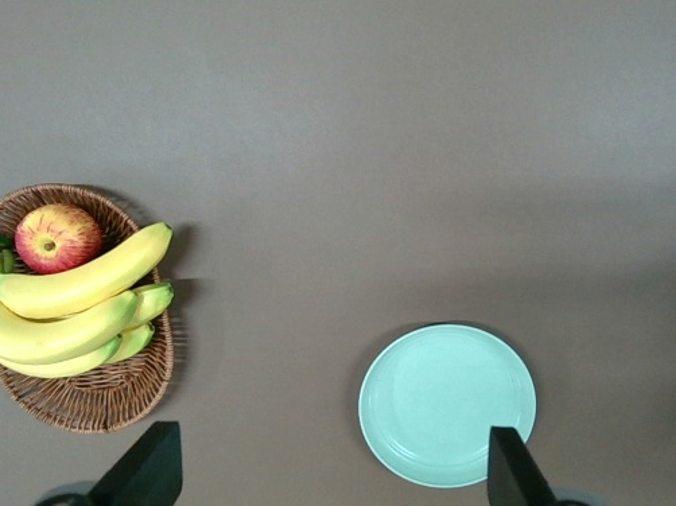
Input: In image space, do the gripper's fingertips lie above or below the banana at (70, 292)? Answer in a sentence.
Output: The gripper's fingertips appear below the banana at (70, 292) in the picture.
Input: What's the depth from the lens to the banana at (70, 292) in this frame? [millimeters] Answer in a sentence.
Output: From the viewpoint of this photo, the banana at (70, 292) is 499 mm away.
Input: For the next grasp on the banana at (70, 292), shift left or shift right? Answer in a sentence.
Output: In this image, the banana at (70, 292) sits on the gripper's left.
